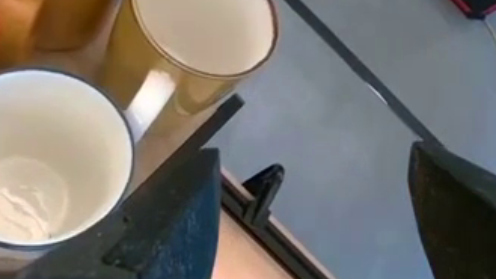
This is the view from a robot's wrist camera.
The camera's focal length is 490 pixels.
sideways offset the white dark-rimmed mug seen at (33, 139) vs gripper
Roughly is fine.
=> 131 mm to the left
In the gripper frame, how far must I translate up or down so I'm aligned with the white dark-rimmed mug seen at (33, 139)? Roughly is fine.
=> 55 mm down
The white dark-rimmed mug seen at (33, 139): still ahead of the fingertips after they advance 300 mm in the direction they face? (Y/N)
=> N
